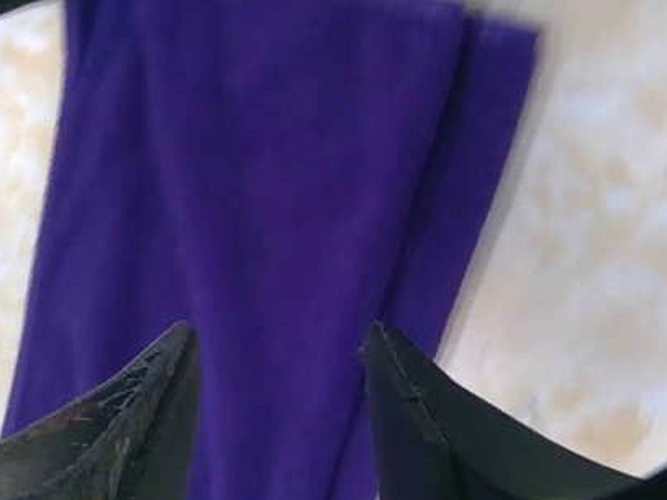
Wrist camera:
the point at (405, 204) camera distance: 21 cm
the point at (13, 122) distance from lens: 28 cm
range to the point at (556, 174): 20 cm
range to the point at (513, 386): 22 cm
d(the point at (13, 122), the point at (513, 386)): 21 cm
